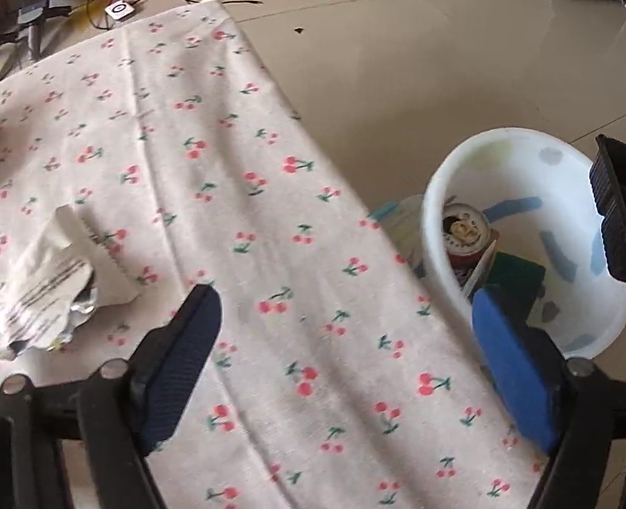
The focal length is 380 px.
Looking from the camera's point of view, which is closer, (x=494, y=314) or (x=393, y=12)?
(x=494, y=314)

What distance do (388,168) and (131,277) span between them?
0.504 meters

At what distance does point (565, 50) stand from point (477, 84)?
45.3 centimetres

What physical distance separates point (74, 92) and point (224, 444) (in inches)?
10.72

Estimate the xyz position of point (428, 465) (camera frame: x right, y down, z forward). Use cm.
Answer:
(5.6, 11.1, 16.9)

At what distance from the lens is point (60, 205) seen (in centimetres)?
20.9

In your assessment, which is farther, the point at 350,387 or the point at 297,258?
the point at 297,258

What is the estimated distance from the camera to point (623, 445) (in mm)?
437

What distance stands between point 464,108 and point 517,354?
2.393 feet

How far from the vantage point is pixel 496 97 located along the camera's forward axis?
27.87 inches

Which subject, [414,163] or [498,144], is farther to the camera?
[414,163]

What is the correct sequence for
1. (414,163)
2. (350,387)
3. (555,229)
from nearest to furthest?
(350,387) < (555,229) < (414,163)

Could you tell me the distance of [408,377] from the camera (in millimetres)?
189

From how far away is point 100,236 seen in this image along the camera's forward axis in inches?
8.00

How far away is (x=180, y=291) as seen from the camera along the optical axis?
0.195 m

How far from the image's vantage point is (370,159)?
2.047ft

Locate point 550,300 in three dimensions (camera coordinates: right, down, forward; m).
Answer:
(0.242, 0.057, 0.339)

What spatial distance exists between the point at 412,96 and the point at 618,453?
0.793m

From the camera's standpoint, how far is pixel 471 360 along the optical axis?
0.635ft

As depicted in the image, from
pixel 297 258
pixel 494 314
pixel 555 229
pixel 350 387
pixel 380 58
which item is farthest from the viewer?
pixel 380 58

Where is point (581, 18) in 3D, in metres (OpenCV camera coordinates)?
(0.977, -0.823, 0.932)

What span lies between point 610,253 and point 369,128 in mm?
537

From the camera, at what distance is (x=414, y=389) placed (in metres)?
0.186
